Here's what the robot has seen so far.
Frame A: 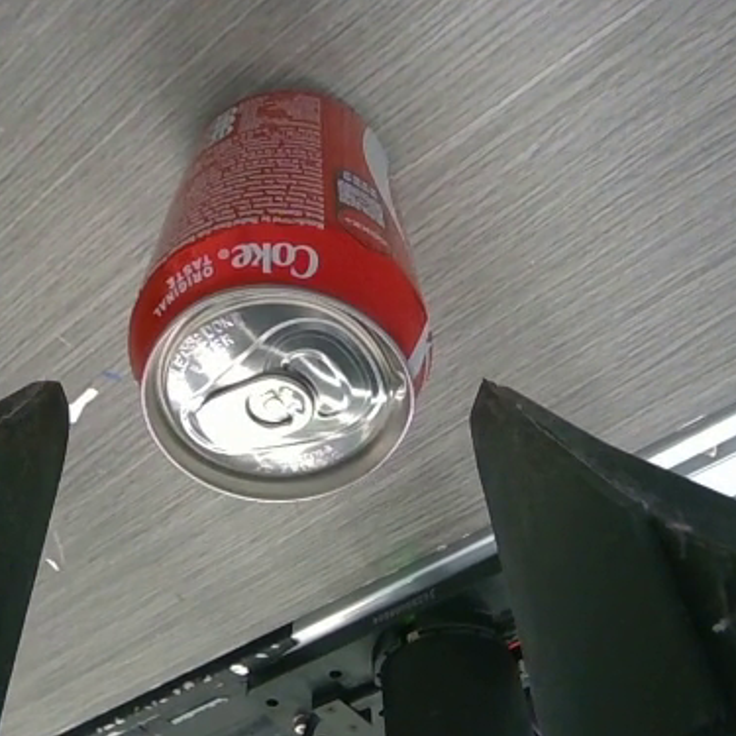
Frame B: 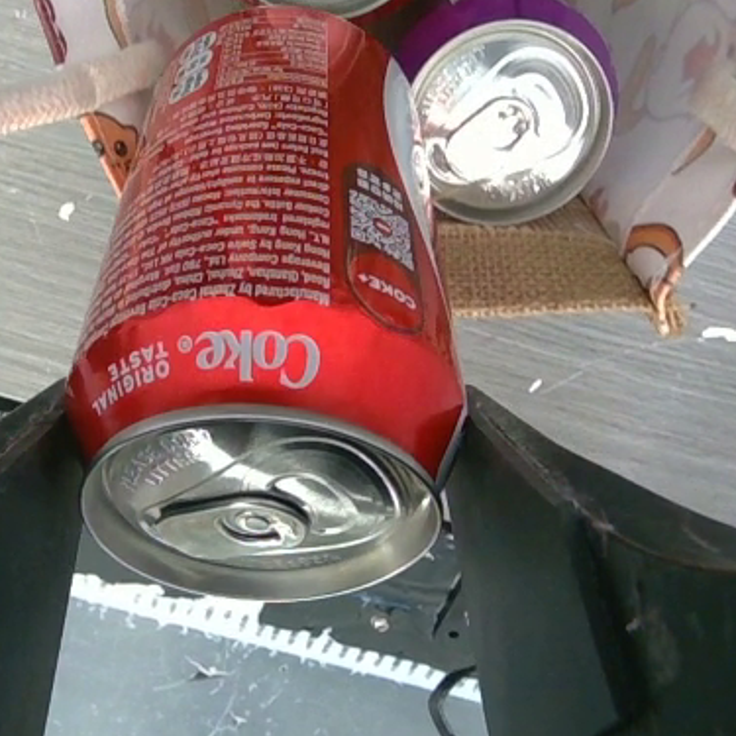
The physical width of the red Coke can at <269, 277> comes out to 6 cm.
